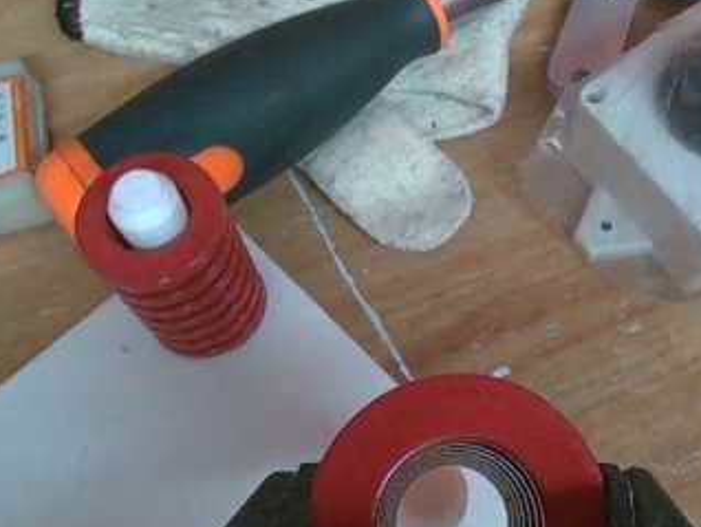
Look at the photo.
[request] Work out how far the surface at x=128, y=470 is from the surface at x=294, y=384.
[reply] 42mm.
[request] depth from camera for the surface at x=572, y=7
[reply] 265mm.
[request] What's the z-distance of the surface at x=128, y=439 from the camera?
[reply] 214mm.
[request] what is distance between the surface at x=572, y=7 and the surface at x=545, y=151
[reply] 68mm.
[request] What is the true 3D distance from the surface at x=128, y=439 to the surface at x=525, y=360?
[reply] 101mm.
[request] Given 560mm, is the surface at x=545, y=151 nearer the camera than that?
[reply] Yep.
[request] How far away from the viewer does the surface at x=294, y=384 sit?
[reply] 215mm.
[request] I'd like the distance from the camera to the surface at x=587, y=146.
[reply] 219mm.
